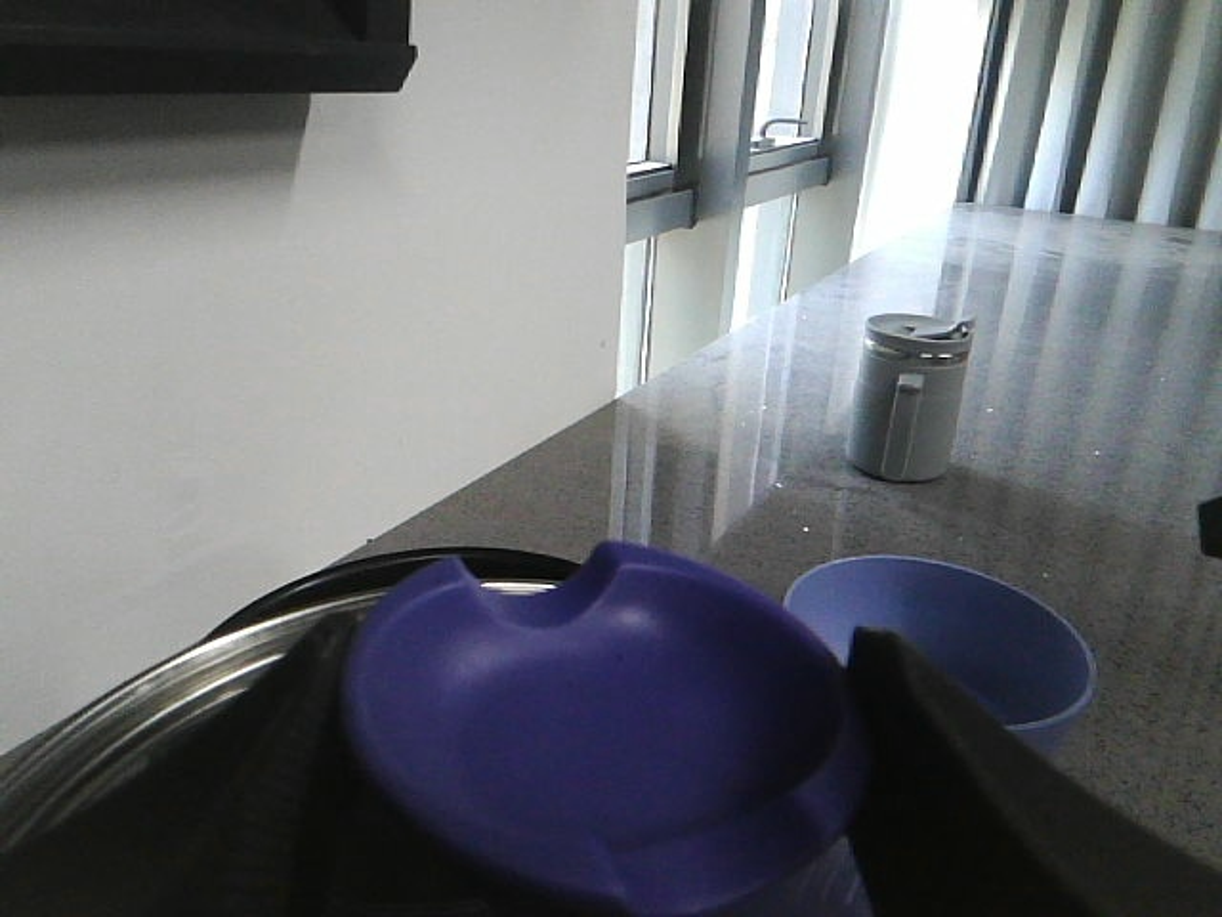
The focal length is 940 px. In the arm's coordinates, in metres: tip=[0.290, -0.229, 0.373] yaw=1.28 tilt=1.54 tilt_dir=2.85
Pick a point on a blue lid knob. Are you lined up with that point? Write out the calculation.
Blue lid knob: pixel (575, 698)
Spot straight below the gripper: (609, 687)
Gap right in the image ≈ -0.004 m
Gap up in the image ≈ -0.010 m
Image right, in the arm's axes = (cos(yaw), sin(yaw)) = (cos(1.28), sin(1.28)) = (0.287, 0.958)
Image up, in the arm's axes = (-sin(yaw), cos(yaw)) = (-0.958, 0.287)
Move = gap right × image right + gap up × image up = -0.004 × (0.287, 0.958) + (-0.010) × (-0.958, 0.287) = (0.008, -0.007) m
New position = tip + move = (0.290, -0.229) + (0.008, -0.007) = (0.298, -0.236) m
Length of the move = √(0.008² + (-0.007)²) = 0.011 m
Lined up (within 0.02 m)? 0.011 < 0.02, so yes
